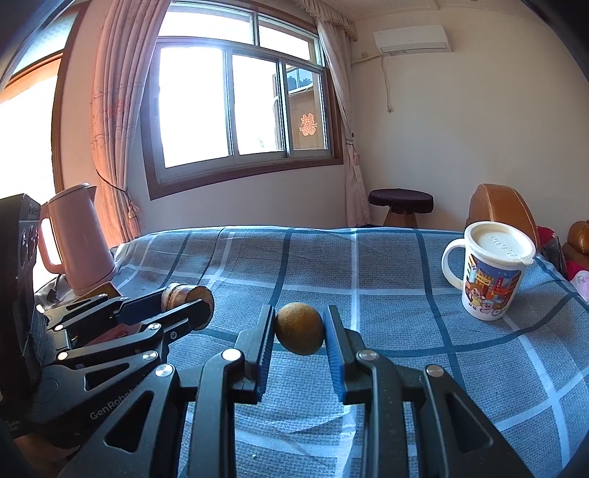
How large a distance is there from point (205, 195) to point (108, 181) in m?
0.605

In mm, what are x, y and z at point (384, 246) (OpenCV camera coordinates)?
(127, -9, 311)

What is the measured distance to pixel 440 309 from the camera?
0.772 ft

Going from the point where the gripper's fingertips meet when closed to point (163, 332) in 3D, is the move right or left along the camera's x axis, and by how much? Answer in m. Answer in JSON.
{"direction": "left", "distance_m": 0.076}

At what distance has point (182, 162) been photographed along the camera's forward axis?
1171 millimetres

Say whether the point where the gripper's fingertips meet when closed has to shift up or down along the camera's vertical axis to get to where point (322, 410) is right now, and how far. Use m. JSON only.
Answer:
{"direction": "down", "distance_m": 0.086}

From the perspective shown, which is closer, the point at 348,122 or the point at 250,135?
the point at 250,135

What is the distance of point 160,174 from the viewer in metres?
1.040

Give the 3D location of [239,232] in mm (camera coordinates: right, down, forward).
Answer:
(-99, -36, 385)

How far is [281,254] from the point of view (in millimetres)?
346

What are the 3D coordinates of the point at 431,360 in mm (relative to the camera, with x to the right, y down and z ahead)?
(129, 103, 171)

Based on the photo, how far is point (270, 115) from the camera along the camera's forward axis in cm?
156.3

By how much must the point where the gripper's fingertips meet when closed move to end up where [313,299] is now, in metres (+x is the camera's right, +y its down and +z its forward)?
(0.020, 0.024, 0.158)

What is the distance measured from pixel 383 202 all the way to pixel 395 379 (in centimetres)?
193.1

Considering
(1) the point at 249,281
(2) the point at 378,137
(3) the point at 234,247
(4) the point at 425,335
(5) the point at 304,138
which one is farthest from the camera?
(2) the point at 378,137

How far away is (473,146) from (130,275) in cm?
250.7

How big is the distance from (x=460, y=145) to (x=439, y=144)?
0.228 meters

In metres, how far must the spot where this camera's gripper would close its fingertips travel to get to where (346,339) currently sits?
0.046

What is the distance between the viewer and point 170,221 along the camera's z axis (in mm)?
1113

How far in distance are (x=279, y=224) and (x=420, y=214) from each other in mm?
1463

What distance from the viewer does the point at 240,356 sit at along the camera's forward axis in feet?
0.249

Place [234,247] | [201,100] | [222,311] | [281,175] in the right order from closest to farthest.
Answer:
[222,311]
[234,247]
[201,100]
[281,175]

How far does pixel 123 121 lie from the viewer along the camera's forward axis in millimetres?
681

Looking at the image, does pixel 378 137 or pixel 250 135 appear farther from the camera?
pixel 378 137

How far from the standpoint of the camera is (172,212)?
1.114 metres

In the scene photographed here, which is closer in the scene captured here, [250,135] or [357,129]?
[250,135]

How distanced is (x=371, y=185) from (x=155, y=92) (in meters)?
2.213
